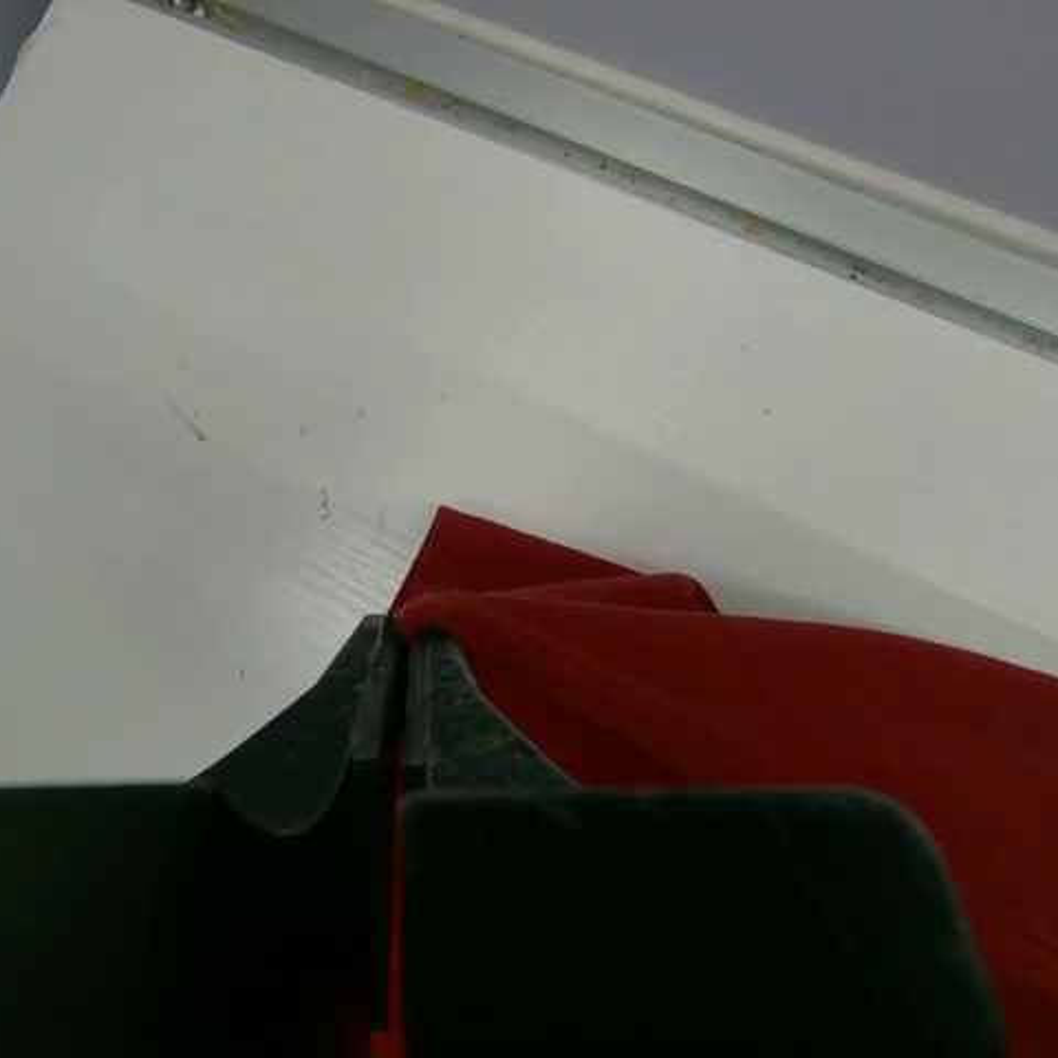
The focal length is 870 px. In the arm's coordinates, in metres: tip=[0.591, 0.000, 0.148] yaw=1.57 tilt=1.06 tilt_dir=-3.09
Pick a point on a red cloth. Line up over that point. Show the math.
Red cloth: at (1041, 787)
Spot straight below the gripper: (468, 660)
Offset right in the image ≈ 0.163 m
Offset up in the image ≈ -0.038 m
Image right, in the arm's axes = (cos(yaw), sin(yaw)) = (cos(1.57), sin(1.57)) = (0.001, 1.000)
Image up, in the arm's axes = (-sin(yaw), cos(yaw)) = (-1.000, 0.001)
Move = offset right × image right + offset up × image up = 0.163 × (0.001, 1.000) + (-0.038) × (-1.000, 0.001) = (0.038, 0.163) m
Goal = tip + move = (0.591, 0.000) + (0.038, 0.163) = (0.629, 0.163) m
Distance to move = √(0.038² + 0.163²) = 0.167 m
Already lined up (within 0.02 m)? 0.167 ≥ 0.02, so no
